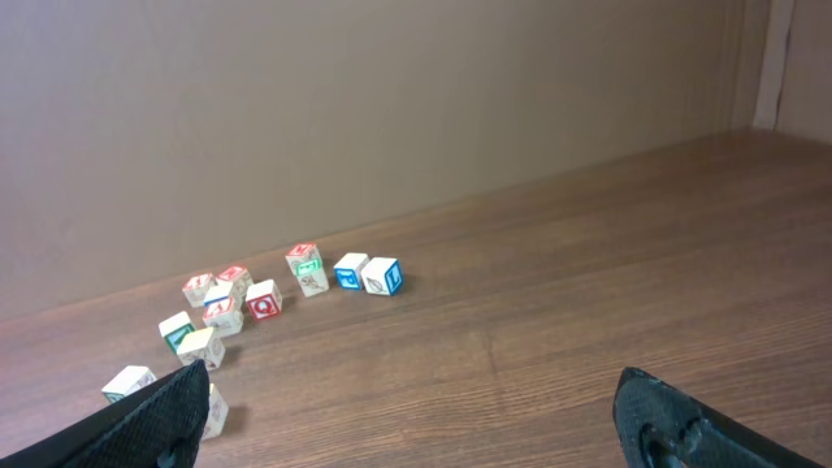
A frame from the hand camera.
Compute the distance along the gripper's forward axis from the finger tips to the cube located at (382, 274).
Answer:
Roughly 31.5 centimetres
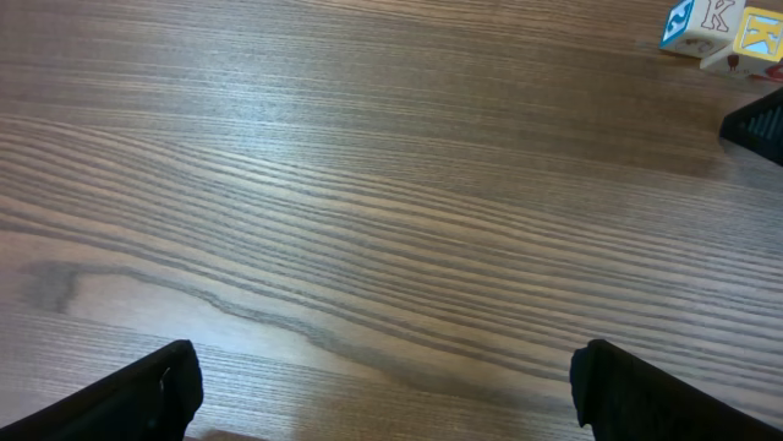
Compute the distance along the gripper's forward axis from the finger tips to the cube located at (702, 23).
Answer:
Roughly 20.9 centimetres
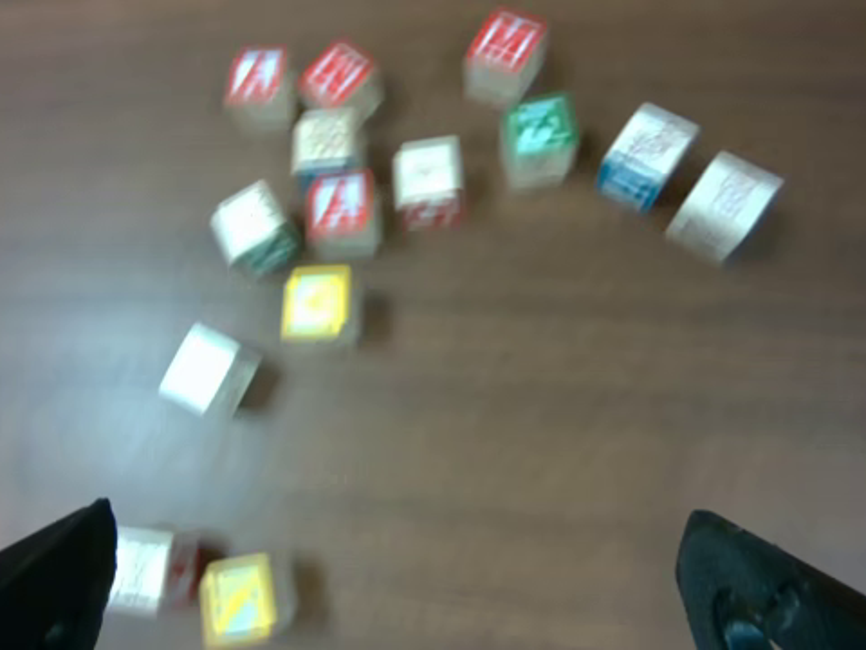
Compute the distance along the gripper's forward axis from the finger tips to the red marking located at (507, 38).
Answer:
Roughly 26.6 centimetres
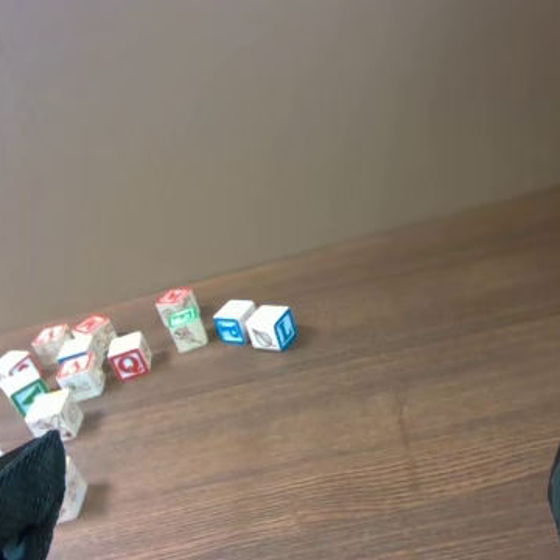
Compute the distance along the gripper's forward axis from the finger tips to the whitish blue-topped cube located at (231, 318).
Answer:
Roughly 34.3 centimetres
